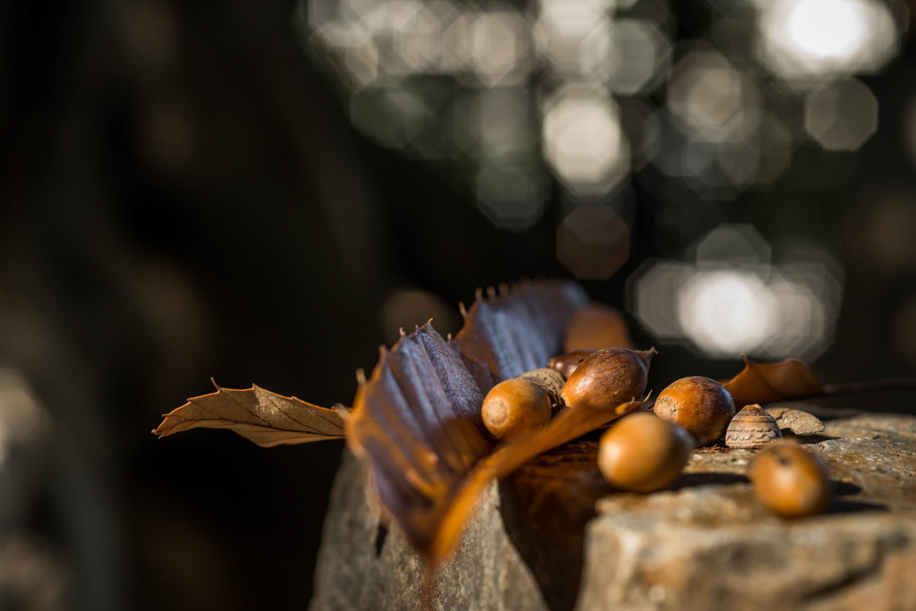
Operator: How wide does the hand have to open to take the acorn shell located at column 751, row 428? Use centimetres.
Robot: 1.2 centimetres.
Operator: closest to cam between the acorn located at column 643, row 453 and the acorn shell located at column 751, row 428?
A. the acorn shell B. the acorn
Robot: B.
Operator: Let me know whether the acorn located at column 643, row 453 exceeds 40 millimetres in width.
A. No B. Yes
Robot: A.
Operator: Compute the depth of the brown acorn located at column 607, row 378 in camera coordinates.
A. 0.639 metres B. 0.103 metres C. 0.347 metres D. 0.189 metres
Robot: D.
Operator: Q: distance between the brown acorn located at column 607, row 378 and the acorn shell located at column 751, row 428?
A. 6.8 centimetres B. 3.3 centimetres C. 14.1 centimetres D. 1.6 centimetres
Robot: B.
